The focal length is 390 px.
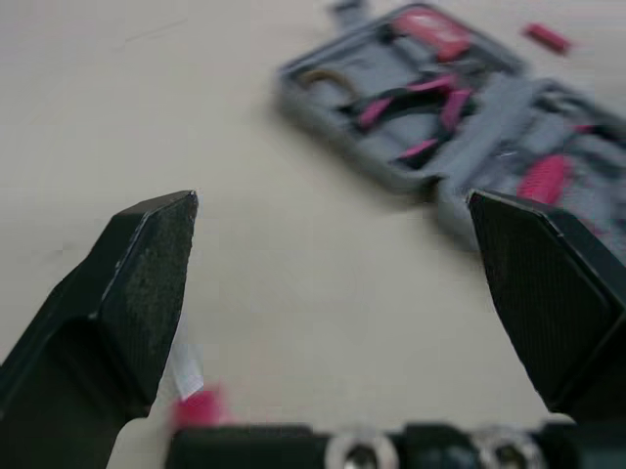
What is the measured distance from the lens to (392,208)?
211 mm

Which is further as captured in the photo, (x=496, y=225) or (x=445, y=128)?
(x=445, y=128)

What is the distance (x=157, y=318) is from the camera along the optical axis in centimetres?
7.1

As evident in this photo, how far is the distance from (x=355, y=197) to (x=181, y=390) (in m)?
0.129

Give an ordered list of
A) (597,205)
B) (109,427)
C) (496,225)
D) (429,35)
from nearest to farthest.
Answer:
(109,427)
(496,225)
(597,205)
(429,35)

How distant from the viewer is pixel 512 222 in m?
0.078

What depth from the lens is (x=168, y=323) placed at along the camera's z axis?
0.252 ft

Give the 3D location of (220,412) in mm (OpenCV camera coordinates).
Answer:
(-31, 60, 127)

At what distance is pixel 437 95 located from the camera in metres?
0.277

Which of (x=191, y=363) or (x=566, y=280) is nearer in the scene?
(x=566, y=280)

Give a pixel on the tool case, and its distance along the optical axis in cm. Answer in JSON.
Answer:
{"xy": [494, 97], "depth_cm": 29.3}

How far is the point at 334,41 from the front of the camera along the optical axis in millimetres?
298

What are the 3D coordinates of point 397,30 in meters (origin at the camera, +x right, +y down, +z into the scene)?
(0.072, -0.173, 0.324)

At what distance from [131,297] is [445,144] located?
23.4 cm

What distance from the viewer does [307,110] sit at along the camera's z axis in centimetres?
25.1

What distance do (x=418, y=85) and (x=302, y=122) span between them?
0.310ft

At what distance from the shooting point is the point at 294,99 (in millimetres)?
254

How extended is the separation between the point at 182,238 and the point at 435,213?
165 mm
